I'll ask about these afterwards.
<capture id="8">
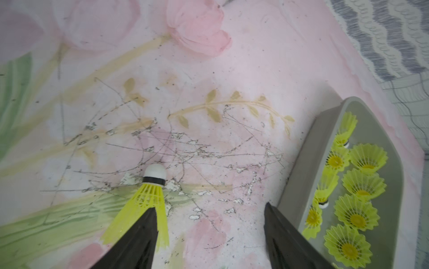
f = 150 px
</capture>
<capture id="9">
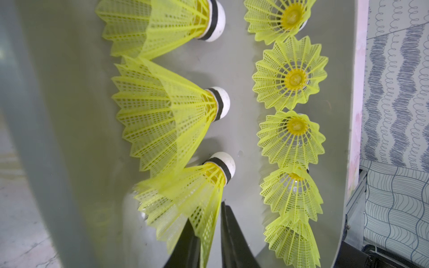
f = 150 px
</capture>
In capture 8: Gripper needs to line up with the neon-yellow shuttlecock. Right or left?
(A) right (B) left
A
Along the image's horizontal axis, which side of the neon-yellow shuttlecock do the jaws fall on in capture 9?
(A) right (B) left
B
